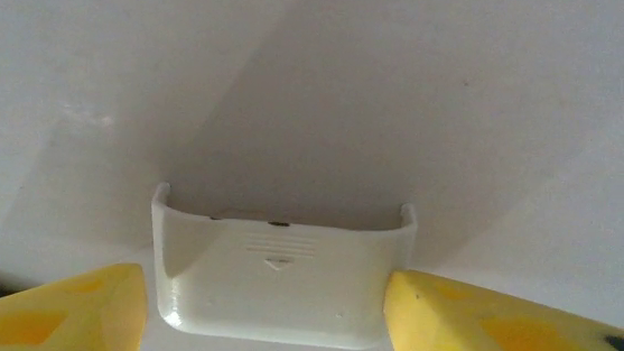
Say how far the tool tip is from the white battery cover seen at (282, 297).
0.4 centimetres
